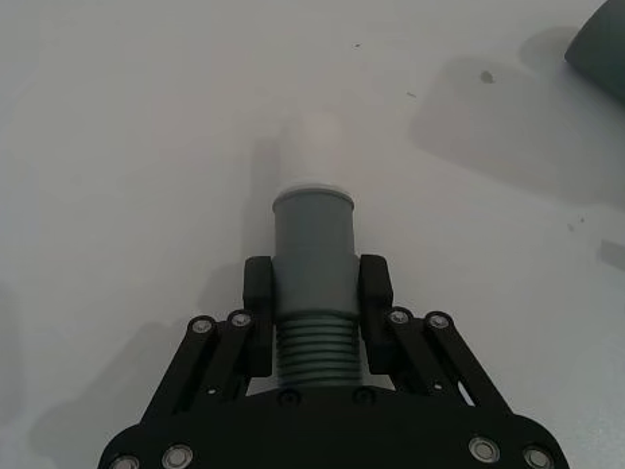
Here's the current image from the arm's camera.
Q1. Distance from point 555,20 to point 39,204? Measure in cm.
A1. about 20.7 cm

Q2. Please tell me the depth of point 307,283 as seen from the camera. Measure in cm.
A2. about 14.8 cm

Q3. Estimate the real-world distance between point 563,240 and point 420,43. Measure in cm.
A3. about 9.2 cm

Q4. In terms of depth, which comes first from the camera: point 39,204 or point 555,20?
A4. point 39,204

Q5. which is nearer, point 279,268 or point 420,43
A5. point 279,268

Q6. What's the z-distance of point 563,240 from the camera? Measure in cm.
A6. about 18.0 cm

